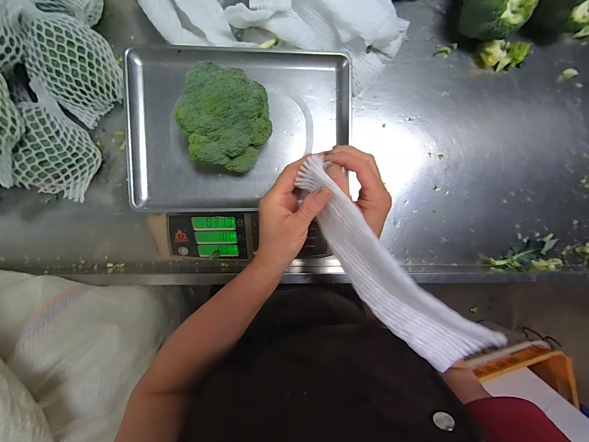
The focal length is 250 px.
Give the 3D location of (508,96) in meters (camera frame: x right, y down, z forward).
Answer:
(0.456, -0.264, 0.541)

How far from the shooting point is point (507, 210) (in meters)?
0.559

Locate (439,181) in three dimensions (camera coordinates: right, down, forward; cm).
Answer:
(30.6, -8.3, 53.6)

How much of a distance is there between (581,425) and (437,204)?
1.304m

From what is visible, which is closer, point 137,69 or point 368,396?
point 368,396

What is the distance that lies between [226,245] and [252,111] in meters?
0.253

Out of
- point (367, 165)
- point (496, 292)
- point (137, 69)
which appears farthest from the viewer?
point (496, 292)

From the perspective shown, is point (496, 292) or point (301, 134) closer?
point (301, 134)

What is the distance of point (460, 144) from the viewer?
0.534m

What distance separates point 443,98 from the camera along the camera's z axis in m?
0.526

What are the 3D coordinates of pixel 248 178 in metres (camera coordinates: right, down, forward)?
(-0.073, -0.067, 0.403)

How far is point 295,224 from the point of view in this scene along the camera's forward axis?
10.83 inches

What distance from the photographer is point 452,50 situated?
52.4 centimetres

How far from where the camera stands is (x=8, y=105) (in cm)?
36.3

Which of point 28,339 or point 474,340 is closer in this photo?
point 474,340

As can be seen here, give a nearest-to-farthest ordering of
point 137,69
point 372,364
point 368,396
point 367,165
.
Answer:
point 368,396 < point 372,364 < point 367,165 < point 137,69

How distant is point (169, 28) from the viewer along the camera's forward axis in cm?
44.6

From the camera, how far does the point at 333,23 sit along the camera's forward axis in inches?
18.54

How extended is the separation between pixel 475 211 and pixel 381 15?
43.2 centimetres

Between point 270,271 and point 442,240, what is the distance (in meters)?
0.438

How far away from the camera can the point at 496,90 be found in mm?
537

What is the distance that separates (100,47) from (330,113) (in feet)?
1.317

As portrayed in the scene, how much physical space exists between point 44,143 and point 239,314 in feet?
1.329
